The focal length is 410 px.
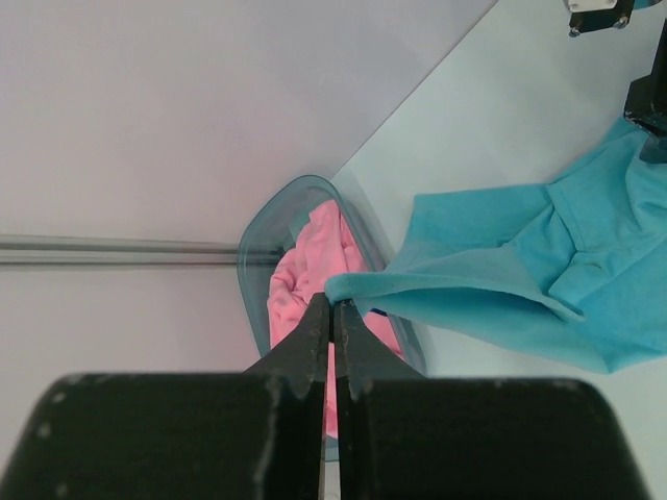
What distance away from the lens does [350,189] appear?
60.1 centimetres

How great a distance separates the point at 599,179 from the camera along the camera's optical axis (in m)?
0.376

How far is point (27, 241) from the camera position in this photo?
1.517 feet

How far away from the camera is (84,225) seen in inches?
19.25

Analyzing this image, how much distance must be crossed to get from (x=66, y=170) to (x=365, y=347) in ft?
1.428

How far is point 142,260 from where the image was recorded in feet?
1.840

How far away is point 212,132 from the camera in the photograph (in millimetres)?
447

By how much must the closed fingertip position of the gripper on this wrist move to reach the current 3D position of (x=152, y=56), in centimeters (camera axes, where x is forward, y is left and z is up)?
(19.5, 15.6, 18.6)

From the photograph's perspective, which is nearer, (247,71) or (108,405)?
(108,405)

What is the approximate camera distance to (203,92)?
1.303 ft

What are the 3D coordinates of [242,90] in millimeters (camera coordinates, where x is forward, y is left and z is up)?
(414, 97, 167)

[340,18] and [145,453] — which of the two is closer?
[145,453]

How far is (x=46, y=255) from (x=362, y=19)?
1.454 feet

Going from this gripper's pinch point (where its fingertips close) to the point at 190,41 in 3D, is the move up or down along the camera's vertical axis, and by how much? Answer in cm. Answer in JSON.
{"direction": "up", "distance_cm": 20.0}

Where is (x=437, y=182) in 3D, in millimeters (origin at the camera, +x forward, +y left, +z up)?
(505, -124, 88)

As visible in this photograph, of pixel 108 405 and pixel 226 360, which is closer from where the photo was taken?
pixel 108 405

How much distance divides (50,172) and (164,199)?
12.8cm

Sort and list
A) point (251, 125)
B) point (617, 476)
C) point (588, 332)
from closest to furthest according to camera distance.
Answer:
point (617, 476) < point (588, 332) < point (251, 125)

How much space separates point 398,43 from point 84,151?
34.6cm

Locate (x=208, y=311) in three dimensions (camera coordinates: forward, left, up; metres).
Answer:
(0.602, 0.190, -0.087)

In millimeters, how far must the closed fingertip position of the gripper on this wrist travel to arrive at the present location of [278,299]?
473

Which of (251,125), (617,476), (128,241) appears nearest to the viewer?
(617,476)

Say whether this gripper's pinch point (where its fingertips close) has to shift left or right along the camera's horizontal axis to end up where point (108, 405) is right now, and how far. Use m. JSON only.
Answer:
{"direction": "left", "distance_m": 0.017}

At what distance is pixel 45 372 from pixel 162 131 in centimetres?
28.1

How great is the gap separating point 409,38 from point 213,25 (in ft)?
0.710

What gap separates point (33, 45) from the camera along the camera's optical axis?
30.1 centimetres

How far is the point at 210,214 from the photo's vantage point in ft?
1.892
